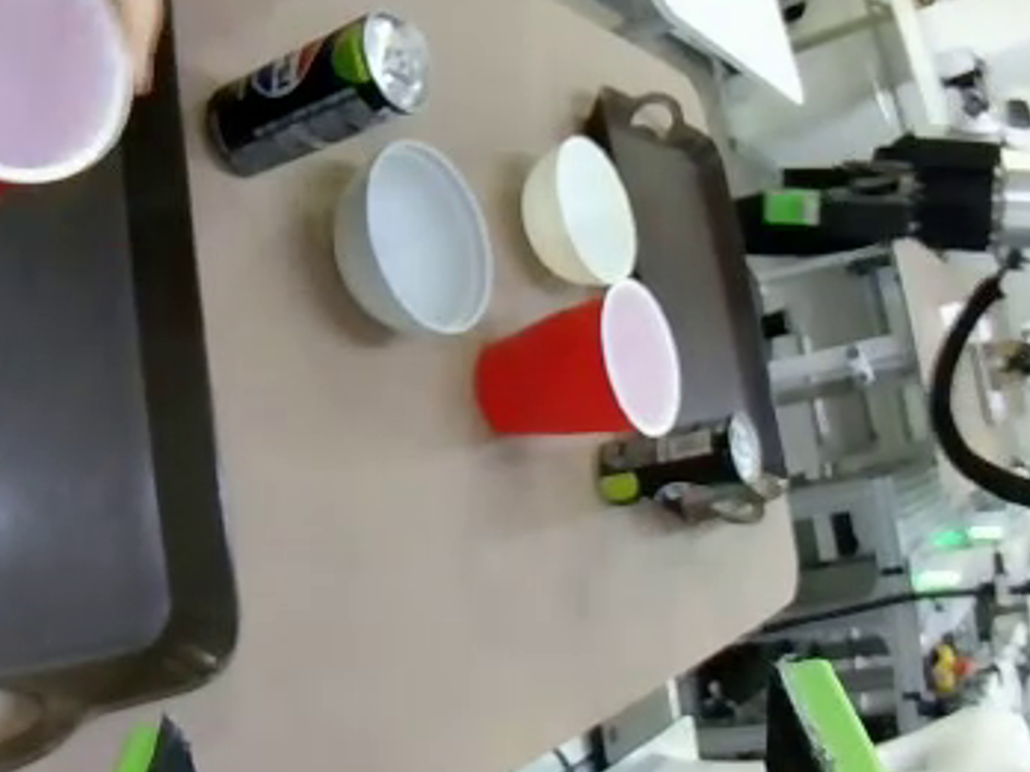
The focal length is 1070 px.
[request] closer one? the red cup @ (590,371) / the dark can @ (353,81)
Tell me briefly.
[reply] The nearer one is the dark can.
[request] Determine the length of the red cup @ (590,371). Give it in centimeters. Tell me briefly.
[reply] around 13 cm
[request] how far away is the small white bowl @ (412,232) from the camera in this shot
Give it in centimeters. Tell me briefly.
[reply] Around 63 cm.
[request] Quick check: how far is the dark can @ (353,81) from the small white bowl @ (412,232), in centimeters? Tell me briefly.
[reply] ~17 cm
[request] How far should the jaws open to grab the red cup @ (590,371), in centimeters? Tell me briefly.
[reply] Looks like 8 cm.
